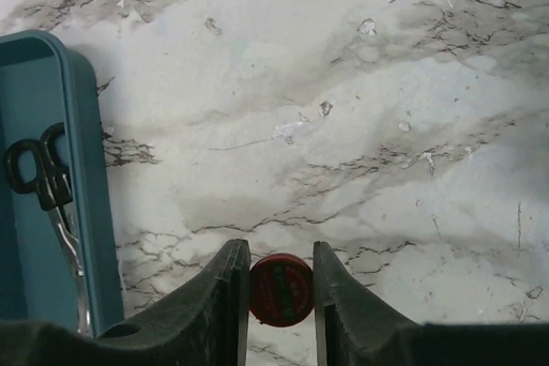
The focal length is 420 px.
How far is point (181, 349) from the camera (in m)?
0.062
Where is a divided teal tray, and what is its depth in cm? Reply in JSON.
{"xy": [19, 84], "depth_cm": 26.3}
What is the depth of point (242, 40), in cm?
22.9
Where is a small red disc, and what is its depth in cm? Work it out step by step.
Location: (280, 278)
Edge pixels: (280, 253), (282, 326)
Span in the image = √((282 − 280)² + (326 − 253)²) = 73 px
True span ≈ 2.6 cm
Depth = focal length × true span ÷ span in the image = 420 × 2.6 ÷ 73 = 15.0 cm
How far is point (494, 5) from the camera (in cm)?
19.8
